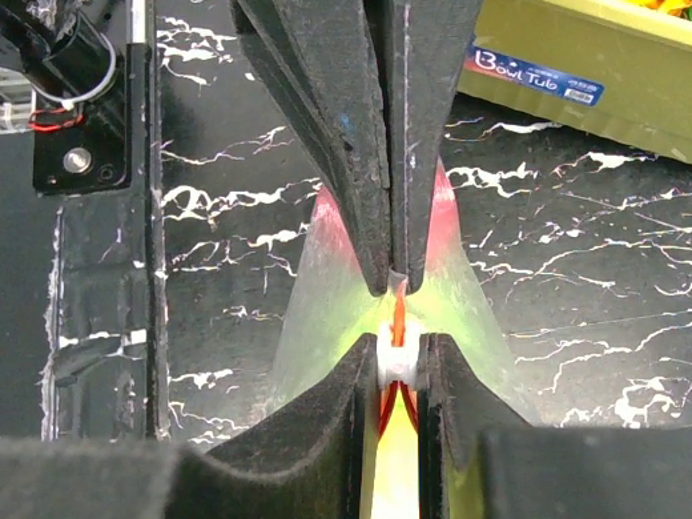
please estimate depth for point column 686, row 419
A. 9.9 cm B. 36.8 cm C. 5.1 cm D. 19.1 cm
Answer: B
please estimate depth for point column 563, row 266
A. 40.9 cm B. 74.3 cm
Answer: A
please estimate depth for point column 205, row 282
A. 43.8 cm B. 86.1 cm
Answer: A
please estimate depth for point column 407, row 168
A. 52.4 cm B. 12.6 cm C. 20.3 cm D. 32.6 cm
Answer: B
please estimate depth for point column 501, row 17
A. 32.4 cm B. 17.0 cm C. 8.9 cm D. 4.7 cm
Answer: A
